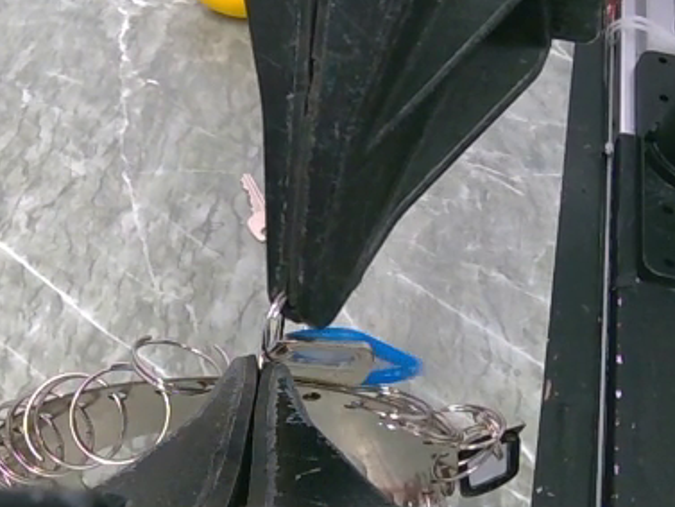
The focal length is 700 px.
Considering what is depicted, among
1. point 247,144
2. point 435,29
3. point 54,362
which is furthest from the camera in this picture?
point 247,144

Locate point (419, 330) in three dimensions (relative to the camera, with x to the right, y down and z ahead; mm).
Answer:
(44, 42, 381)

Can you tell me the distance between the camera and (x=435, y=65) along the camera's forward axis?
0.133m

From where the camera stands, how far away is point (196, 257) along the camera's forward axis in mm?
398

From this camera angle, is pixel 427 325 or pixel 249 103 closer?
pixel 427 325

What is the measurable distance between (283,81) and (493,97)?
0.167 ft

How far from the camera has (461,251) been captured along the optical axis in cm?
41.4

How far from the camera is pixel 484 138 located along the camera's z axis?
1.544 ft

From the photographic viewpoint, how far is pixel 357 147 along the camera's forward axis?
0.124 meters

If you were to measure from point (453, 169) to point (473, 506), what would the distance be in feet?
0.696

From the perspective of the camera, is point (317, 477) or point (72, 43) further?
point (72, 43)

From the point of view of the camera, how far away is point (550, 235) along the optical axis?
0.426m

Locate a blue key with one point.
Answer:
[348,346]

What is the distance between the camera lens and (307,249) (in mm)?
132

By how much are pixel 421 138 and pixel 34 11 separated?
1.528 ft

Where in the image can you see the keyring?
(106, 418)

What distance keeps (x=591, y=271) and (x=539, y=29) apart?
0.295 meters

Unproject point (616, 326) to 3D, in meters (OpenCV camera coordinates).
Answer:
(0.152, 0.041, 0.391)

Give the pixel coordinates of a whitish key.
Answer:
[256, 206]

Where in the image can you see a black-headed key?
[491, 461]

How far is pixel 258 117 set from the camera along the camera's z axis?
1.531 ft
